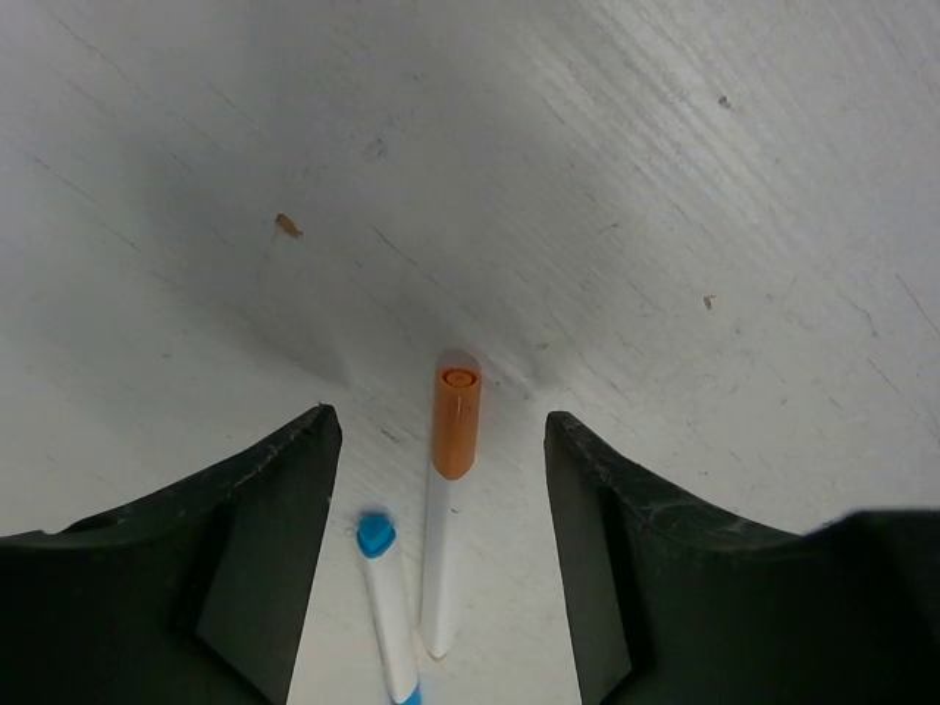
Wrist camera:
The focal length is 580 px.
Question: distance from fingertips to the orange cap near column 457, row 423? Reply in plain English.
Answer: The gap from the gripper tips to the orange cap near column 457, row 423 is around 1.0 centimeters.

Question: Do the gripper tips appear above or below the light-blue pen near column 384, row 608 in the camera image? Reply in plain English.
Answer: The gripper tips appear above the light-blue pen near column 384, row 608 in the camera image.

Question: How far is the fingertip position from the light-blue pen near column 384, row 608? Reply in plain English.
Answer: The gap between the jaw tips and the light-blue pen near column 384, row 608 is about 8.9 centimeters.

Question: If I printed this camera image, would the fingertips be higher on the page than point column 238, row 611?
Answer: Yes.

